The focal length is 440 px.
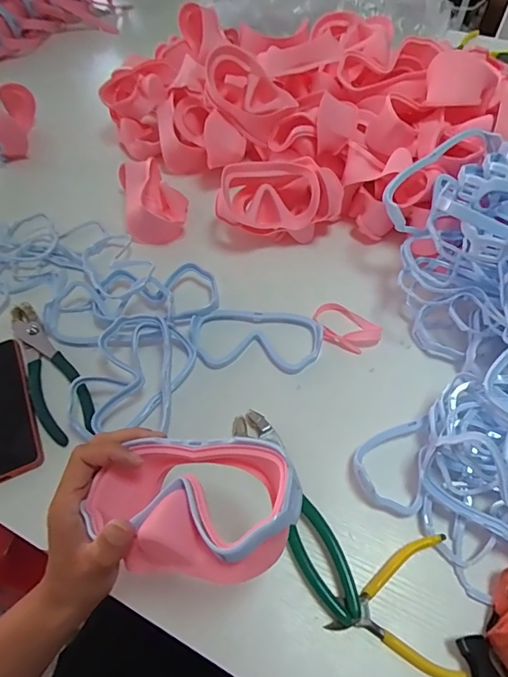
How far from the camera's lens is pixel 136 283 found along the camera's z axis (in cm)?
52.1

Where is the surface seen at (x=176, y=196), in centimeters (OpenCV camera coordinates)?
(-10.8, -19.8, 60.9)

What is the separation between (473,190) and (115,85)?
0.581m

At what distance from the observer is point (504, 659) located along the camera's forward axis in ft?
1.096

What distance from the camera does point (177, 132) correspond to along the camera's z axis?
2.223 feet

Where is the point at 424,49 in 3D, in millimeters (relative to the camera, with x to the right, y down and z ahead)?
(239, -405, 614)

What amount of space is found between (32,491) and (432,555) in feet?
1.312

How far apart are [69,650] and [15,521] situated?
176 millimetres

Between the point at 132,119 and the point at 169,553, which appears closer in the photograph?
the point at 169,553

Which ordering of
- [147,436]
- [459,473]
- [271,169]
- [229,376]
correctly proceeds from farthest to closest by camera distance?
[271,169] > [229,376] > [459,473] > [147,436]

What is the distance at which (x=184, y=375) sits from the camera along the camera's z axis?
49.2 centimetres

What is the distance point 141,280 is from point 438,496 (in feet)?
1.273

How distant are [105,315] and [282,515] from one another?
0.361 metres

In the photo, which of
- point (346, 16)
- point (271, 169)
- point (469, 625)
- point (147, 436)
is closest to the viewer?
point (147, 436)

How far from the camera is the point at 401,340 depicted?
0.523 meters

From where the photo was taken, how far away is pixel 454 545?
1.296 feet

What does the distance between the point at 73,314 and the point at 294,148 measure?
1.211 ft

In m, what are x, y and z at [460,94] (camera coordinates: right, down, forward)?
(0.263, -0.311, 0.558)

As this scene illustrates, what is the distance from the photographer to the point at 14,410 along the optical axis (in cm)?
48.3

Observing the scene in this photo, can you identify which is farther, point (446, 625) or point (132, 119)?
point (132, 119)

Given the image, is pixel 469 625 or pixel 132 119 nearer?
pixel 469 625

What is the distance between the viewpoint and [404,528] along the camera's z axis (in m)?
0.409

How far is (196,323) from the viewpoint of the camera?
520 mm
